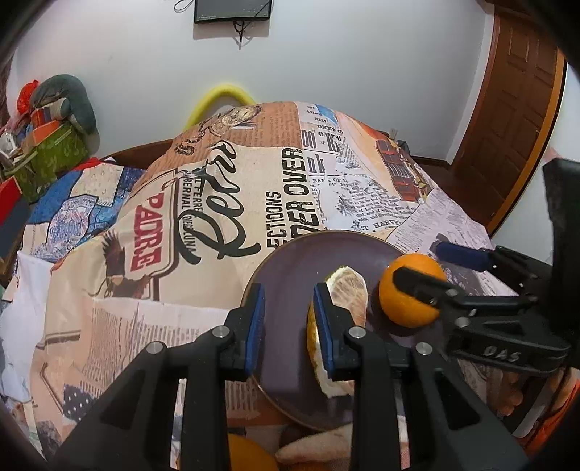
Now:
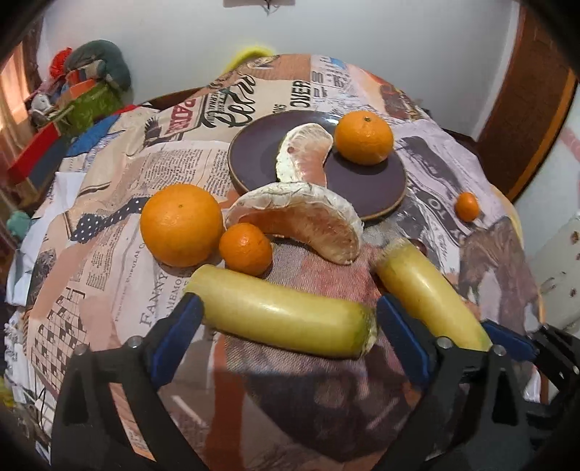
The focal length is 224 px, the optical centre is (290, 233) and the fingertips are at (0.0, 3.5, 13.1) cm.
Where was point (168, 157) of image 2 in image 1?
[151, 340]
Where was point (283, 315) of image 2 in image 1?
out of view
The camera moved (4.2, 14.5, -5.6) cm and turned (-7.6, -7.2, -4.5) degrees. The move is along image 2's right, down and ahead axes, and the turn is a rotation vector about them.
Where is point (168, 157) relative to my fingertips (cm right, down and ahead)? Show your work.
In image 1: (151, 340)
Lens distortion: too large to triangulate
Depth ≈ 21.7 cm
Right of the camera ≈ -14.0 cm
Down from the camera ≈ -8.8 cm
From the fingertips = (right, down, depth) - fingertips = (-14.0, -8.8, 21.7) - (0.0, 3.5, 13.1) = (-14.0, -12.3, 8.6) cm
Between the fingers? no
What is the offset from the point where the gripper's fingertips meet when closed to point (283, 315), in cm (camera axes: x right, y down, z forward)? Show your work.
In image 1: out of view, so can't triangulate
Depth ≈ 11.1 cm
Right of the camera ≈ -0.4 cm
Down from the camera ≈ 4.3 cm
From the fingertips = (right, down, depth) - fingertips = (-0.4, 4.3, 11.1) - (0.0, 3.5, 13.1) = (-0.4, 0.8, -2.0) cm
Between the fingers? yes
